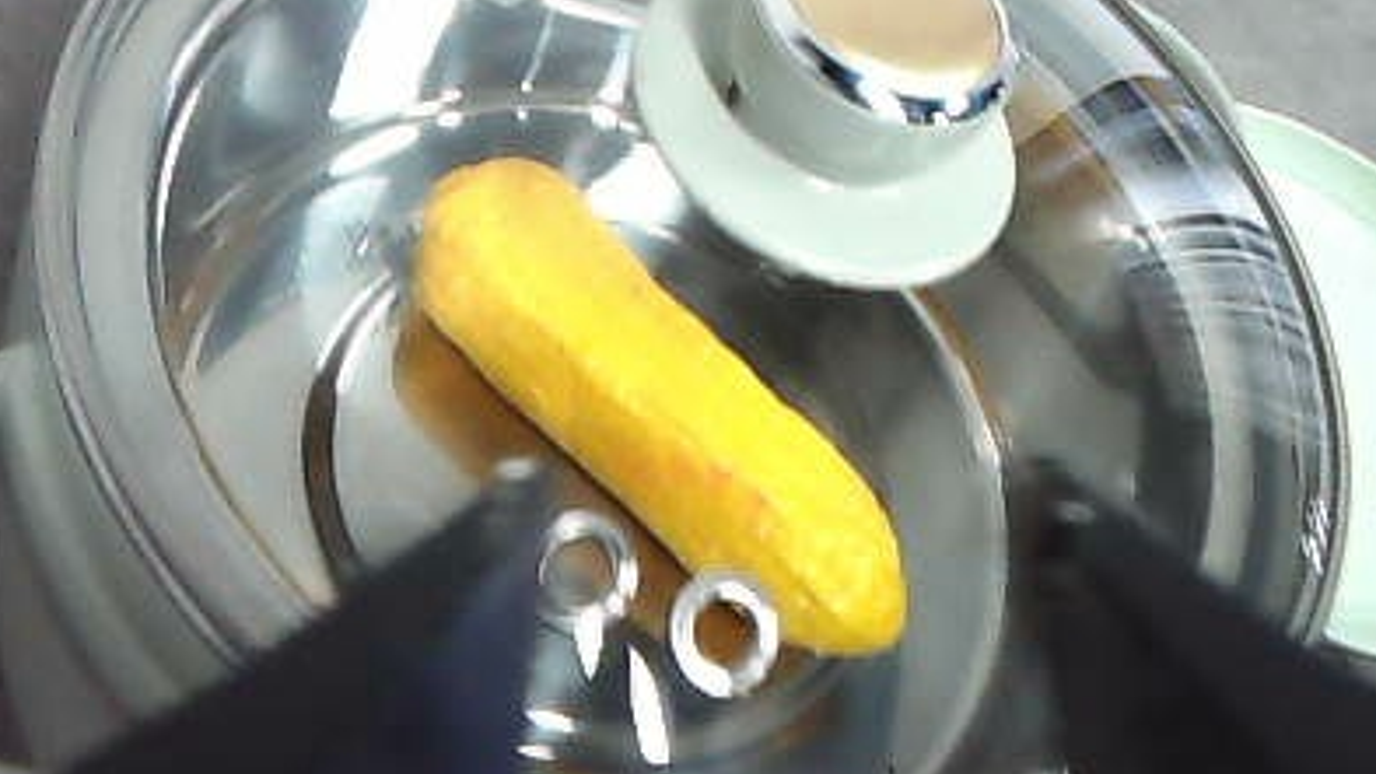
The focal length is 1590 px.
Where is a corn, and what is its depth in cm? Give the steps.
Pixel: (659, 397)
Endpoints: (433, 194), (887, 642)
Span in pixels = sqrt((887 - 433)**2 + (642 - 194)**2) = 638 px
Physical span ~ 13.4 cm
Distance = focal length * physical span / span in pixels = 1590 * 13.4 / 638 = 33.4 cm
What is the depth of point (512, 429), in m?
0.352
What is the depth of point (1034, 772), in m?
0.263
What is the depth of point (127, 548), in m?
0.219
